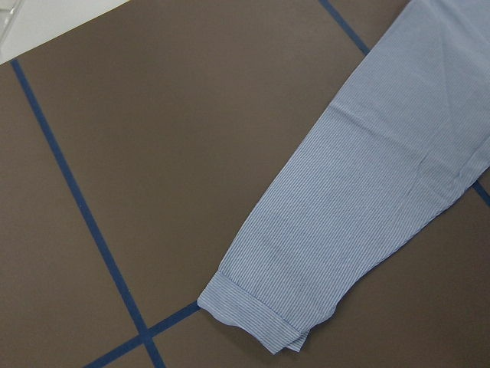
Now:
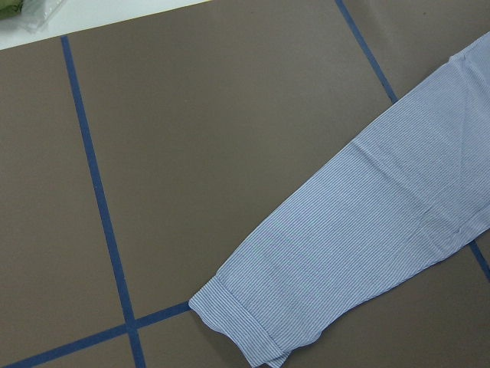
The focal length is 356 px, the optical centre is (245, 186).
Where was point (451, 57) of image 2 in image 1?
out of view
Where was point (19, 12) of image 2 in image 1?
out of view
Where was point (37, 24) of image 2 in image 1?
out of view
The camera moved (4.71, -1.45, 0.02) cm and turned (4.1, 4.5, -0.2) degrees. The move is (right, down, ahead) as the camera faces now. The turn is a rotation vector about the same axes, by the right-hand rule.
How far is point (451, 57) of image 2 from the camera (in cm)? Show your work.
Match in image 1: out of view, so can't triangulate
Depth by eye ≈ 51.0 cm
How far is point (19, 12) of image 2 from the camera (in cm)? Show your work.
Match in image 1: out of view, so can't triangulate
Depth by eye ≈ 60.1 cm
